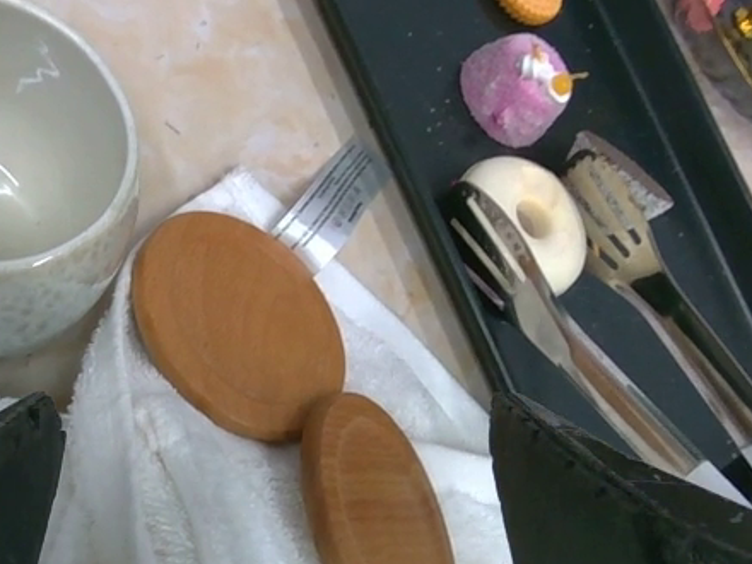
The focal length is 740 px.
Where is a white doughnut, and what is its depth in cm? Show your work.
Location: (564, 240)
Opposite edges: (492, 159), (584, 267)
Size in the image = √((584 - 492)² + (267 - 159)²) = 142 px
Physical size ≈ 6.4 cm
Distance from the camera = focal length × physical size / size in the image = 740 × 6.4 / 142 = 33.4 cm
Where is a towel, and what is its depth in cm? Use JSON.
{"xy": [171, 554], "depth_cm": 17.8}
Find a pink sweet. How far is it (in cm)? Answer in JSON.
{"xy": [510, 89], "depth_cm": 35.9}
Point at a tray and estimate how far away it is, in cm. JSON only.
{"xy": [657, 93], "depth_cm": 44.5}
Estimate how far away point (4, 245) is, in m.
0.251
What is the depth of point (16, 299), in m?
0.178
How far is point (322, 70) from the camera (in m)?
0.342
